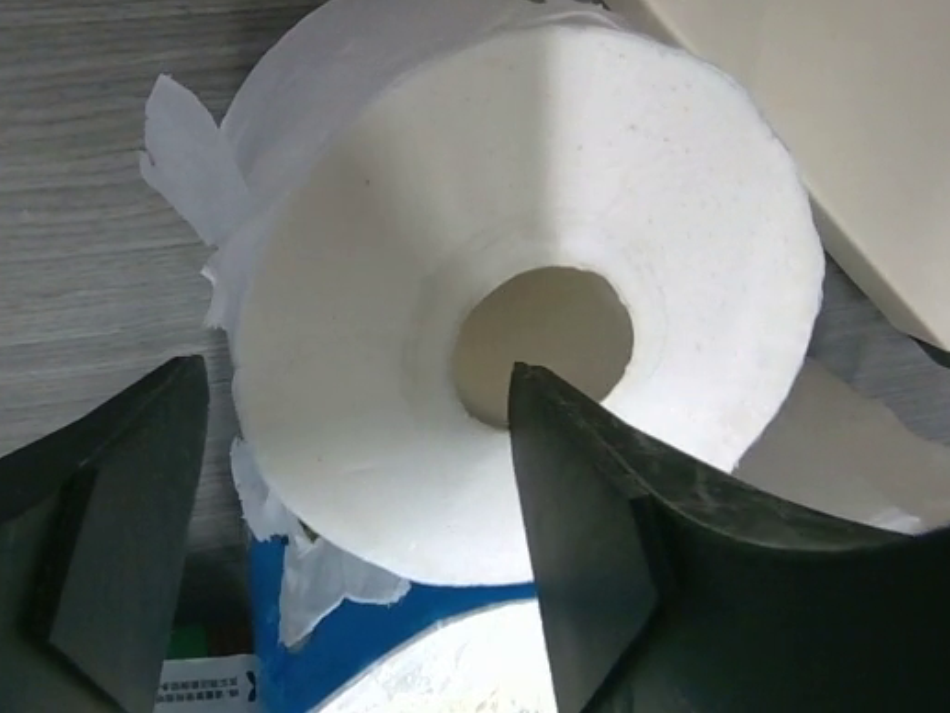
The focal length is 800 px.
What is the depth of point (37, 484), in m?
0.085
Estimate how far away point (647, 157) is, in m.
0.131
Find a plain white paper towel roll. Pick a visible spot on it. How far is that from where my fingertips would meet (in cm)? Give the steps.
Where the fingertips would meet: pixel (352, 375), depth ≈ 14.9 cm
Plain white paper towel roll: pixel (508, 192), depth ≈ 12.8 cm
Ahead = object depth - fingertip depth = 12.8 - 14.9 = -2.1 cm
Right of the fingertips ≈ 2.6 cm
Down from the fingertips ≈ -3.2 cm
Straight-line distance = sqrt(ahead^2 + right^2 + down^2) = sqrt((-2.1)^2 + 2.6^2 + (-3.2)^2) = 4.6 cm
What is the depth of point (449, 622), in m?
0.168
